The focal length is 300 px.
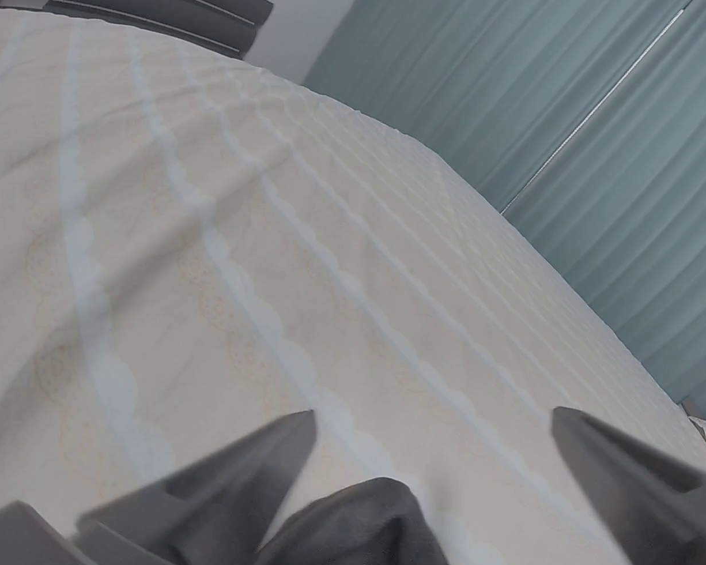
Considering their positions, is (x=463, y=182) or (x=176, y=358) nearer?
(x=176, y=358)

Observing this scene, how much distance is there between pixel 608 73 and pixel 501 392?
150.2 cm

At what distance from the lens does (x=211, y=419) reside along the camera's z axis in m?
0.111

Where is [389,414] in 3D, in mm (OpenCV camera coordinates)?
(17, 71, 154)

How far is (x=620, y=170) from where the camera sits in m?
0.874

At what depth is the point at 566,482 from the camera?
0.168 meters

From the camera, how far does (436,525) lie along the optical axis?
0.116 meters

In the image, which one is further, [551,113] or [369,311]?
[551,113]

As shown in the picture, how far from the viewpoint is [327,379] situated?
0.499 ft

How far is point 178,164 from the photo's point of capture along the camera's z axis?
0.198 meters

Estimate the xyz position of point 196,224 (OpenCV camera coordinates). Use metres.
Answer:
(-0.095, -0.033, 0.174)

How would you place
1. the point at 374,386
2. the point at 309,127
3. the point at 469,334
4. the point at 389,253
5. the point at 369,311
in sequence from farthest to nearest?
the point at 309,127 → the point at 389,253 → the point at 469,334 → the point at 369,311 → the point at 374,386

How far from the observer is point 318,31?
5.375ft

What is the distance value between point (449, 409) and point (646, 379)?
3.088 feet

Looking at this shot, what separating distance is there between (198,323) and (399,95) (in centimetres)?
173.4

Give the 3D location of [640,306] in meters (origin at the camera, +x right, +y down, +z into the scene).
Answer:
(1.225, 0.125, 0.914)

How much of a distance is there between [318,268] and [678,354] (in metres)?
1.603

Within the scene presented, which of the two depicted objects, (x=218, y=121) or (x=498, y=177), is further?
(x=498, y=177)

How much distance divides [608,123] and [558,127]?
0.229 m

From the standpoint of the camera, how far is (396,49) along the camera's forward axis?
143.3 cm

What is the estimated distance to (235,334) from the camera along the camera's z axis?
5.64 inches

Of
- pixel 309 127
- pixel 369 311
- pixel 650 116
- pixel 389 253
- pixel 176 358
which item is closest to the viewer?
pixel 176 358

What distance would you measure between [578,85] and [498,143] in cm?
46.9
